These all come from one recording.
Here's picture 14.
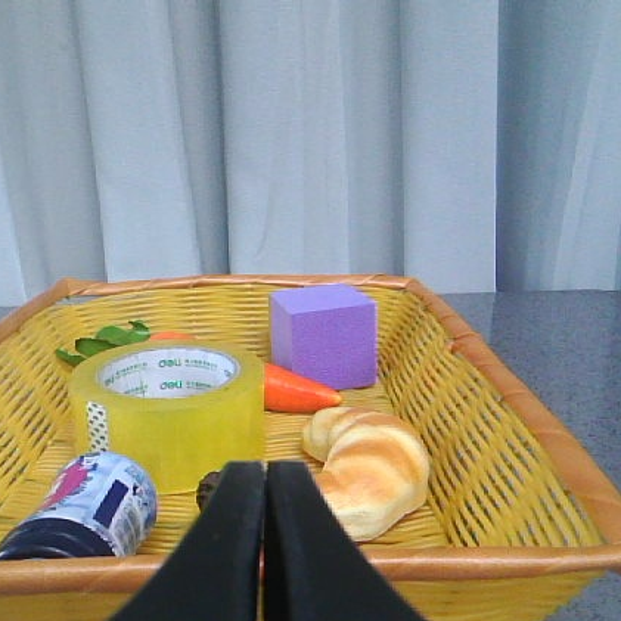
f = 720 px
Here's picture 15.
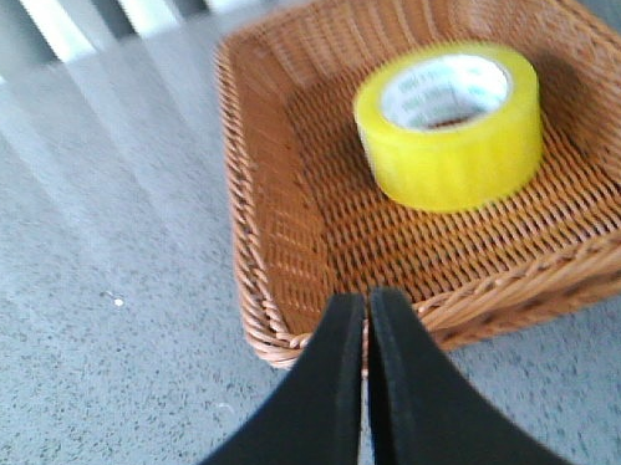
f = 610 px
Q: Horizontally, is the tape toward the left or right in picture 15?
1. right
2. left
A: 1. right
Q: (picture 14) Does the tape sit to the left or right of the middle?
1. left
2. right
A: 1. left
